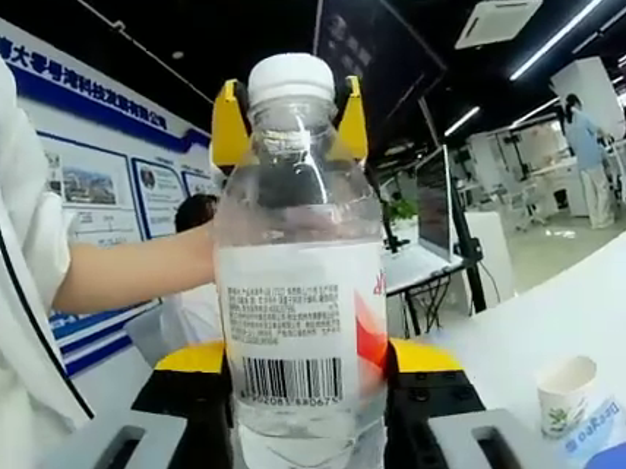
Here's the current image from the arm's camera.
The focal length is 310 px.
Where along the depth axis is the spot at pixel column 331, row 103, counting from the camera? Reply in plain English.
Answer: 10.5 centimeters.
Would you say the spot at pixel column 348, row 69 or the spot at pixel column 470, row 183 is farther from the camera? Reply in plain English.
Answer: the spot at pixel column 470, row 183
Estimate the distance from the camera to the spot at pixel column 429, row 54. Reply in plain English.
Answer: Somewhere near 44.5 centimeters.
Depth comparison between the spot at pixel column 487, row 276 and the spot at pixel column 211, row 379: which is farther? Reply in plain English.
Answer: The spot at pixel column 487, row 276 is more distant.
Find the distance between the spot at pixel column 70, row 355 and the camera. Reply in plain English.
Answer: The spot at pixel column 70, row 355 sits about 102.1 centimeters away.
